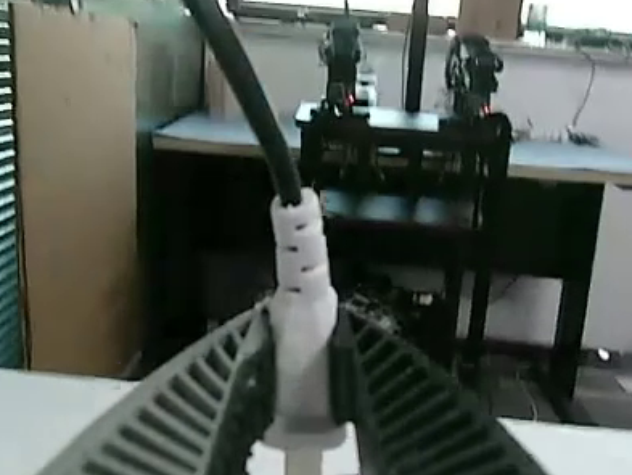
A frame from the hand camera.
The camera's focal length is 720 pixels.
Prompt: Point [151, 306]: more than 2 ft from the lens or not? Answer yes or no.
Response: Yes

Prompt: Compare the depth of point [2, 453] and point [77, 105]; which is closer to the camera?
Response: point [2, 453]

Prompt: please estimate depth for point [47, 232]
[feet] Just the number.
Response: 4

